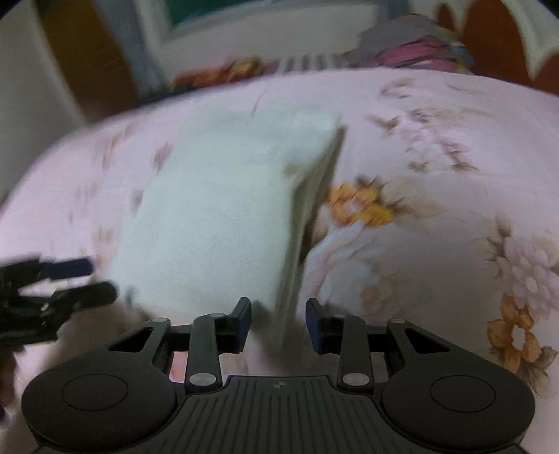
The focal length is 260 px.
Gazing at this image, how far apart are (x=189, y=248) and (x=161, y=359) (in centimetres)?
12.3

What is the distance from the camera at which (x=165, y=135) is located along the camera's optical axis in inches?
15.21

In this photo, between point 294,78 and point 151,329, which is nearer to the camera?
point 151,329

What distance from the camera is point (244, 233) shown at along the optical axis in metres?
0.180

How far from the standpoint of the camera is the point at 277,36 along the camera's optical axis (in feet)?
4.425

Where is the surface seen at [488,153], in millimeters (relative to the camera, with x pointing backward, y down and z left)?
(-232, -112, -259)

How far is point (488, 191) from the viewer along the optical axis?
0.199m

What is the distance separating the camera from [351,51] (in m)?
1.256

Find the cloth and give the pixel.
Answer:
(217, 217)

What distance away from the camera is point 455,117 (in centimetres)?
28.6

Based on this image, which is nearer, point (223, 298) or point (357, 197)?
point (223, 298)

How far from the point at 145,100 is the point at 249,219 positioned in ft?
3.969

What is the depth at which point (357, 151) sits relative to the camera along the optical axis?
0.273m

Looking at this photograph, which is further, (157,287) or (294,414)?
(157,287)

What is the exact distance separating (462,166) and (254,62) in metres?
1.332

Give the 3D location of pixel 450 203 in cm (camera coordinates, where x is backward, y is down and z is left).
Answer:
(-20.4, -3.7, -15.9)

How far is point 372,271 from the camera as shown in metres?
0.183

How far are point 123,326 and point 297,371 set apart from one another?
154mm
